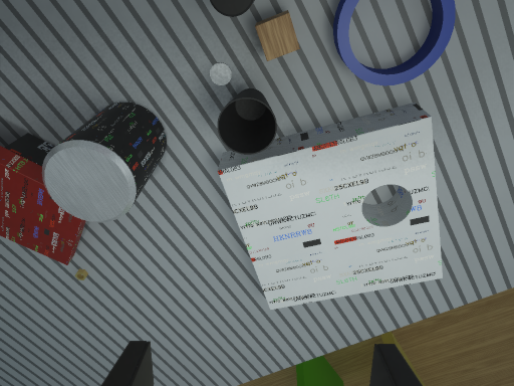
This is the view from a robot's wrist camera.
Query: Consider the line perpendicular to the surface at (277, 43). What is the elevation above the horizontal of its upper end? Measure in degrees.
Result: 90 deg
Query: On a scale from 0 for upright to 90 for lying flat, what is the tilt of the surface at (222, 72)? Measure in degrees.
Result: 90 deg
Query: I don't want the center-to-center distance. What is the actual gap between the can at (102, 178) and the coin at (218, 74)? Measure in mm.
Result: 67 millimeters
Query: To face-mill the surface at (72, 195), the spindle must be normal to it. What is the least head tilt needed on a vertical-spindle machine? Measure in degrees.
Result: 0 deg
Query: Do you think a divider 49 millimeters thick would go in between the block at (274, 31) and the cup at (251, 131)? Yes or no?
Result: no
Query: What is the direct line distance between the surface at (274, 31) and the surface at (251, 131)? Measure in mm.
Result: 90 millimeters
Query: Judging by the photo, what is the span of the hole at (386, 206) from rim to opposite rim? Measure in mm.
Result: 49 millimeters
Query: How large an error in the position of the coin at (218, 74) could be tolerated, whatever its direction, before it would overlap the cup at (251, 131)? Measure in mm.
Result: 14 millimeters
